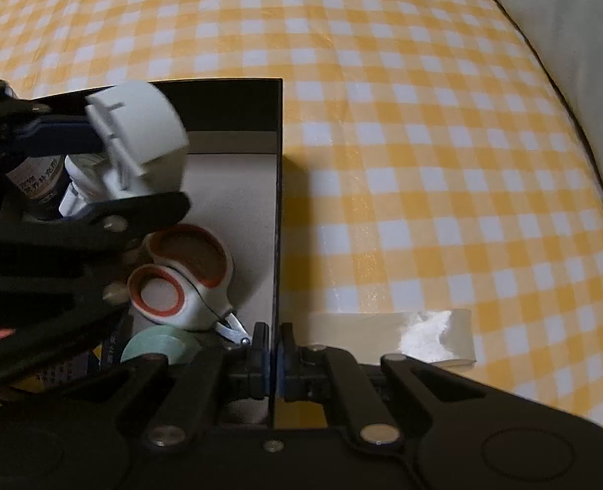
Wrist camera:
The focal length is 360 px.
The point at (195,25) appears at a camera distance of 269 mm.
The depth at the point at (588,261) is 230 mm.
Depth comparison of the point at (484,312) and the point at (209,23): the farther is the point at (209,23).
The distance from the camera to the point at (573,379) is 197 mm.
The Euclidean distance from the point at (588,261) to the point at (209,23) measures 380 mm.
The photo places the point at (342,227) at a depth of 221 mm.
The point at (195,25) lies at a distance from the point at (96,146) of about 196 mm.
